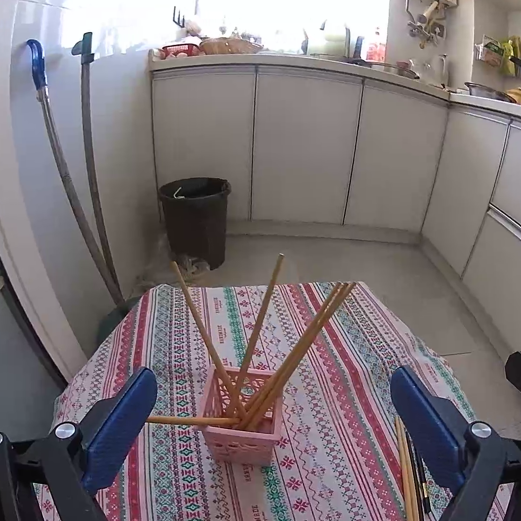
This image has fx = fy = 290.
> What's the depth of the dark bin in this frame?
around 0.902 meters
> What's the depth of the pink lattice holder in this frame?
around 0.255 meters
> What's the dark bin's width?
around 0.216 meters
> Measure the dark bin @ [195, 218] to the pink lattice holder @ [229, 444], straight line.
around 0.781 meters
